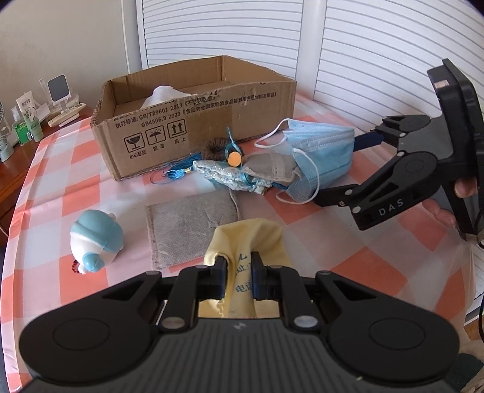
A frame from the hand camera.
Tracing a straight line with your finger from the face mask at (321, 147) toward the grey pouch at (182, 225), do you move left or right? Left
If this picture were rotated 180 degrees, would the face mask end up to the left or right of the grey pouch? Left
